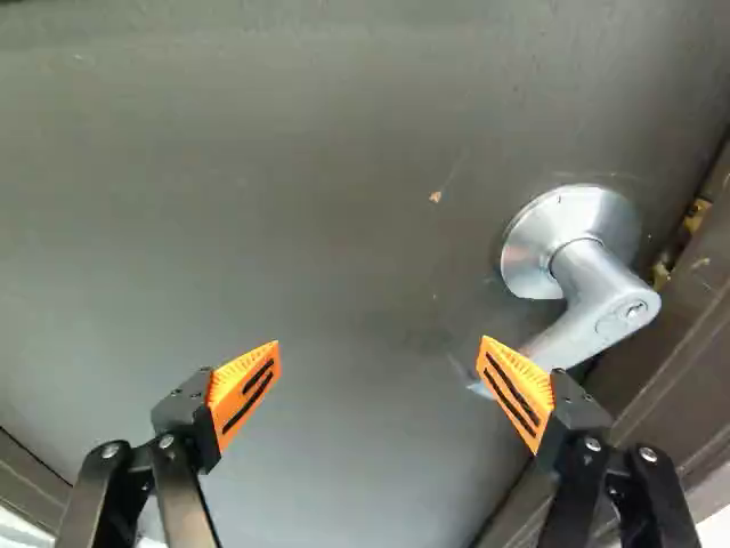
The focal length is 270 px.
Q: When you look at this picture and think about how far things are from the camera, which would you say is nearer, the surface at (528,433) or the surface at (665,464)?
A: the surface at (665,464)
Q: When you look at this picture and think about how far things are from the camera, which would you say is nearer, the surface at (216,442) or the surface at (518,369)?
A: the surface at (216,442)
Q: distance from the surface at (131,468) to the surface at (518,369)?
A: 6.9 in
